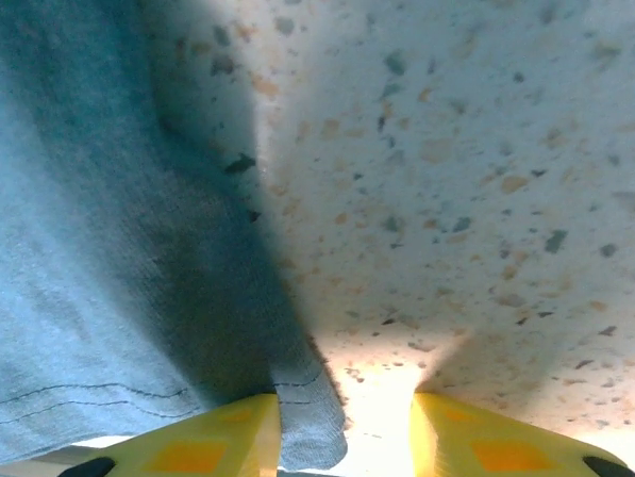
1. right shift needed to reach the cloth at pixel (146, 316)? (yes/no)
no
